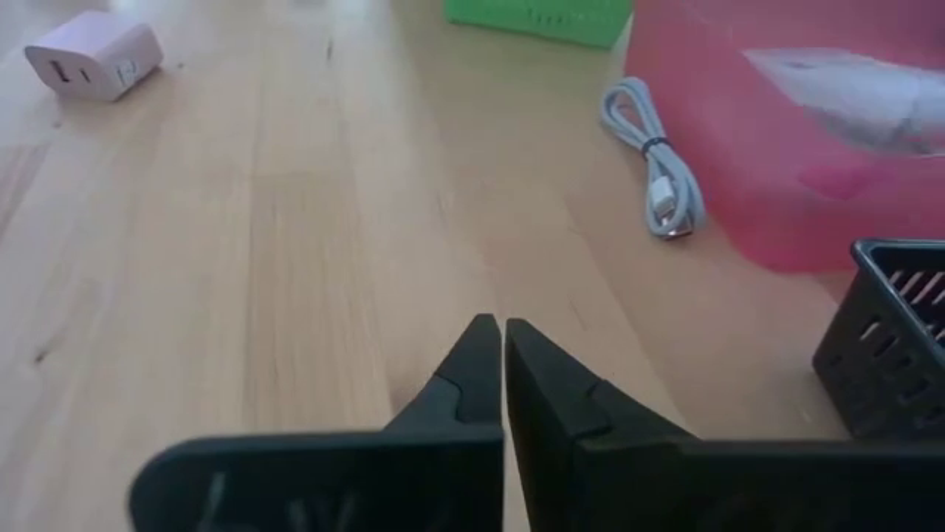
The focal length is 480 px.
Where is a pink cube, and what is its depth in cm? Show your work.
Position in the image: (95, 55)
Edges: (49, 85), (150, 26)
Size in pixels = sqrt((150 - 49)**2 + (85 - 26)**2) = 117 px
True size ~ 6.0 cm
Depth = focal length * true size / size in pixels = 480 * 6.0 / 117 = 24.6 cm
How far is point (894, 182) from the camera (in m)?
0.162
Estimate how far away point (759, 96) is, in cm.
18.7
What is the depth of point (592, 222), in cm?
21.9
